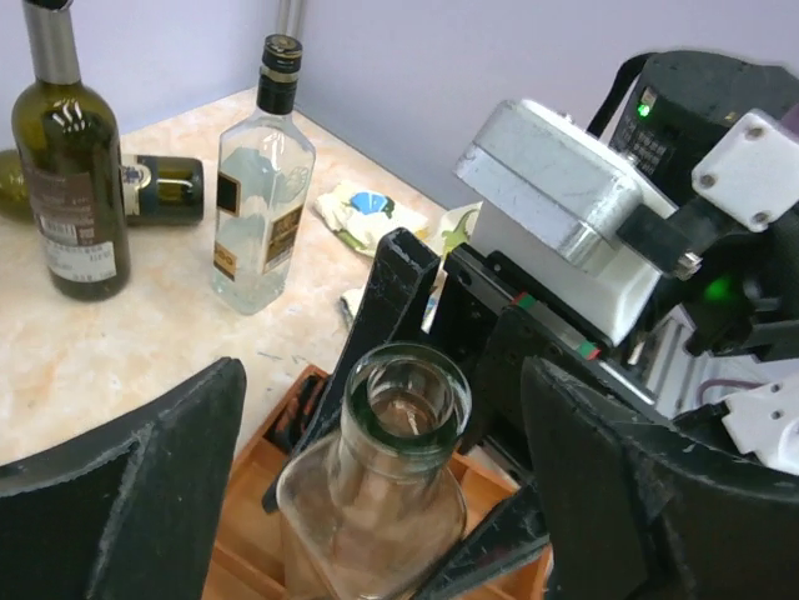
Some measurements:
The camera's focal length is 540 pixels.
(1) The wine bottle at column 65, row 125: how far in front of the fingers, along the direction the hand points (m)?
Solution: around 0.275 metres
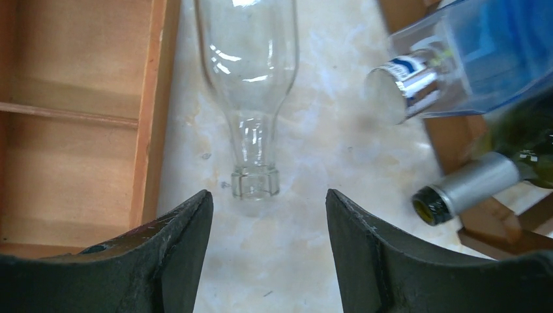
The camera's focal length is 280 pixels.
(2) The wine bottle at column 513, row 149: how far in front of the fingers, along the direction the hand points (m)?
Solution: around 0.056 metres
